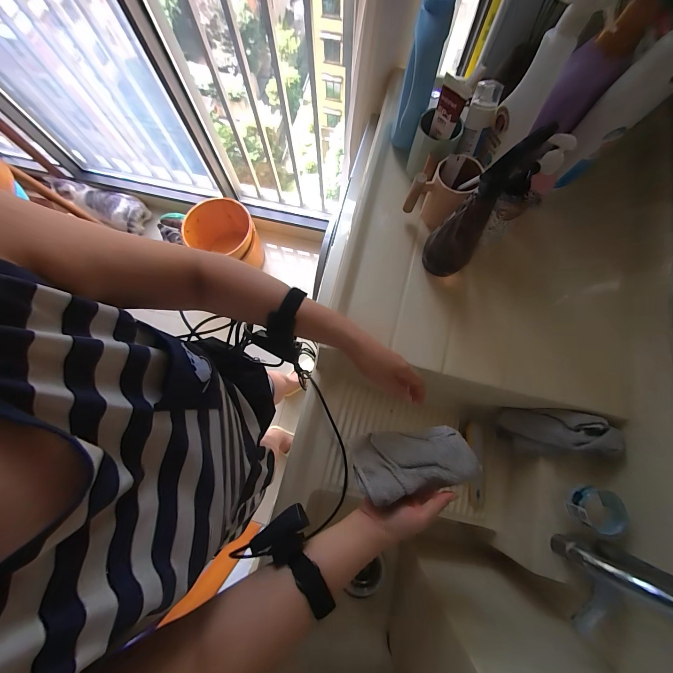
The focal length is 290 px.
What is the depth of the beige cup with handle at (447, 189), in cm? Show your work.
Opposite edges: (477, 160), (425, 227)
True span ≈ 15.8 cm
Span in pixels = √((477 - 425)² + (227 - 160)²) = 85 px
Distance = focal length · true span / span in pixels = 290 · 15.8 / 85 = 53.9 cm
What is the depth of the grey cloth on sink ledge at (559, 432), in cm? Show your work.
Opposite edges: (497, 427), (623, 434)
True span ≈ 22.8 cm
Span in pixels = √((623 - 497)² + (434 - 427)²) = 126 px
Distance = focal length · true span / span in pixels = 290 · 22.8 / 126 = 52.5 cm
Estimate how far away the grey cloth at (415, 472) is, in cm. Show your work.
Opposite edges: (355, 479), (467, 443)
True span ≈ 16.6 cm
Span in pixels = √((467 - 355)² + (479 - 443)²) = 118 px
Distance = focal length · true span / span in pixels = 290 · 16.6 / 118 = 40.8 cm
